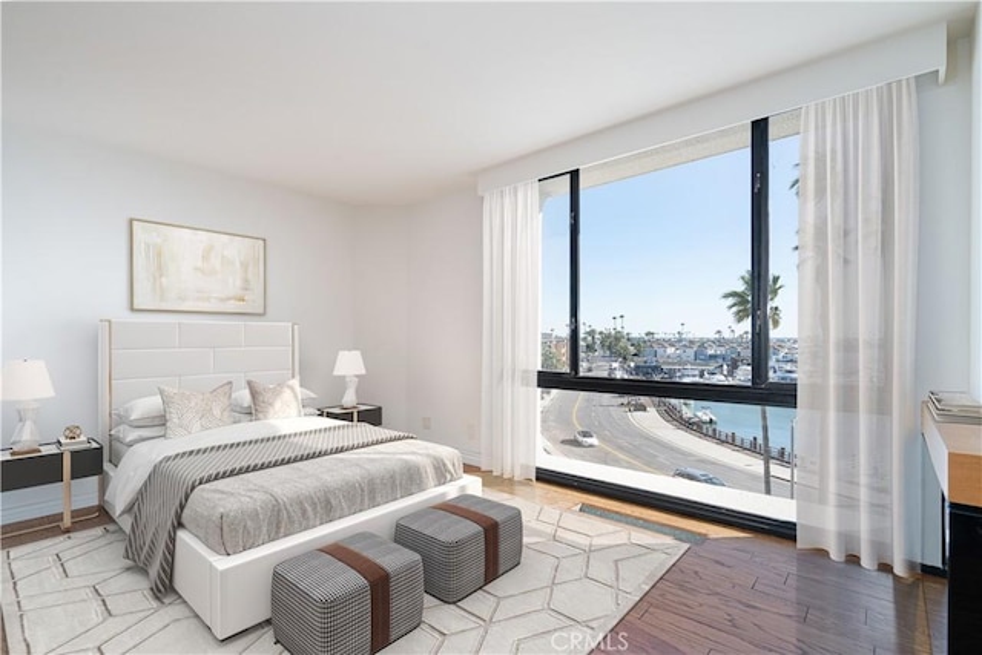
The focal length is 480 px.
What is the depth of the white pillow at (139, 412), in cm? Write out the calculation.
Endpoints: (113, 415), (164, 411)
Physical size ≈ 36.3 cm
Size in the image = √((164 − 113)² + (415 − 411)²) = 51 px
Depth = focal length × physical size ÷ size in the image = 480 × 36.3 ÷ 51 = 341.6 cm
